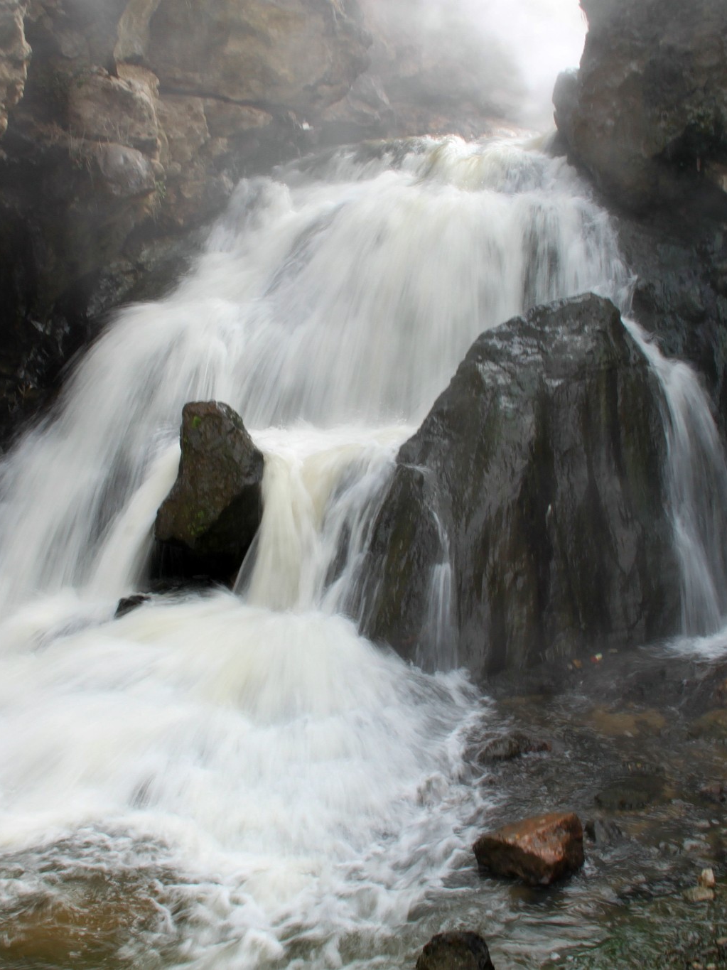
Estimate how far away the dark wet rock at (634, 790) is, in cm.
455.9
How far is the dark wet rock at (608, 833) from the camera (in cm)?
414.1
